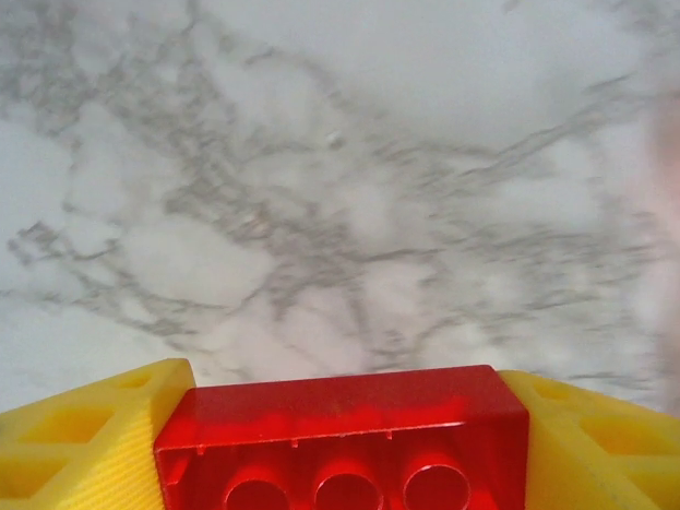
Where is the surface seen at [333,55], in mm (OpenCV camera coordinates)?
(-2, -53, 114)

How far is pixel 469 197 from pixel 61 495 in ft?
0.363

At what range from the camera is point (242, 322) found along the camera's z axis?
120mm

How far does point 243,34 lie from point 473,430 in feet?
0.350

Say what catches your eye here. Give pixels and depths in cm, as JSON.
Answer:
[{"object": "red lego", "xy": [340, 413], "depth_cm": 7.4}]

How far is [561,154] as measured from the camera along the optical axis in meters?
0.124

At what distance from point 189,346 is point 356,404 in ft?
0.206

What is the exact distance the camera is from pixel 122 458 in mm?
65

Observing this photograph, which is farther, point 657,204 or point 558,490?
point 657,204

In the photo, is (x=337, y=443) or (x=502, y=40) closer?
(x=337, y=443)

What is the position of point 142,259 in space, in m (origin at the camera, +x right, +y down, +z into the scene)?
(-0.053, 0.001, 0.115)

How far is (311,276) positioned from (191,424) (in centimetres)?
5.5

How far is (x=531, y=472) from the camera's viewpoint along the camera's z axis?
76 millimetres

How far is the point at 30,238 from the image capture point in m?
0.111

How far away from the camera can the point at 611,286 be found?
131 mm

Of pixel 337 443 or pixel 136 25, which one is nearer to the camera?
pixel 337 443

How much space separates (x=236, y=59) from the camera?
0.365ft

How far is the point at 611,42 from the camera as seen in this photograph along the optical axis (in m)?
0.121
